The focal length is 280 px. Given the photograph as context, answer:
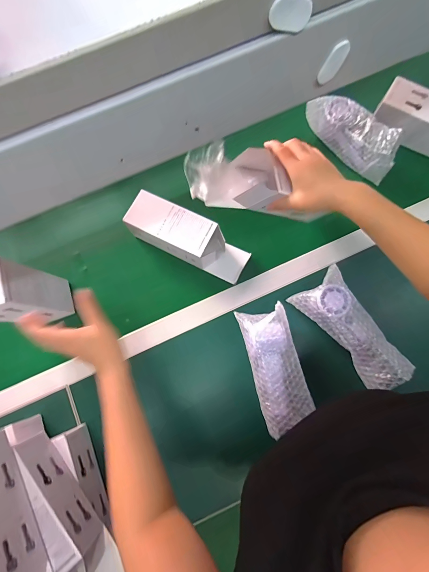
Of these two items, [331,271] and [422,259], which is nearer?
[422,259]

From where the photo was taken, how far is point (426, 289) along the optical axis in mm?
344

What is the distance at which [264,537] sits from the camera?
214 millimetres

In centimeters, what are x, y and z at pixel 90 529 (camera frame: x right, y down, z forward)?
(-16.8, 32.9, 37.3)

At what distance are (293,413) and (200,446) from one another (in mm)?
194

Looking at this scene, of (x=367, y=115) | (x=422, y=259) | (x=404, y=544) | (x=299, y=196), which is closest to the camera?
(x=404, y=544)

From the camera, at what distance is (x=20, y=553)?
0.30 meters

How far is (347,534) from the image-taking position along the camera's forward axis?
0.18 m

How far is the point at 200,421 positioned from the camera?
0.54 meters

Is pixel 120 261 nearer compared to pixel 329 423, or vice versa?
pixel 329 423

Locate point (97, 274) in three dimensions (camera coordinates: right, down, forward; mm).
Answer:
(-239, -24, 564)

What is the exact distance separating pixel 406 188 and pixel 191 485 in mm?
762

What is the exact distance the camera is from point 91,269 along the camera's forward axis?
22.29 inches

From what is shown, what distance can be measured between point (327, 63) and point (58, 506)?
20.35 inches

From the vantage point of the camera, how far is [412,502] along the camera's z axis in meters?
0.17

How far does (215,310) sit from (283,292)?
0.14m

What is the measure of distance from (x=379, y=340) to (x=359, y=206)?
220 millimetres

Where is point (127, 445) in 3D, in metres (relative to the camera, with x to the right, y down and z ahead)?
(-0.103, 0.190, 0.328)

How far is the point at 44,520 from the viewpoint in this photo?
0.34 metres

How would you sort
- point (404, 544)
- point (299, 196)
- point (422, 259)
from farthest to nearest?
1. point (299, 196)
2. point (422, 259)
3. point (404, 544)

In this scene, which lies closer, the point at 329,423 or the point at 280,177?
the point at 329,423

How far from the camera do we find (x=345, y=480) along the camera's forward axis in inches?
8.29

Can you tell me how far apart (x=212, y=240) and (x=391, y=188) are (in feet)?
1.43
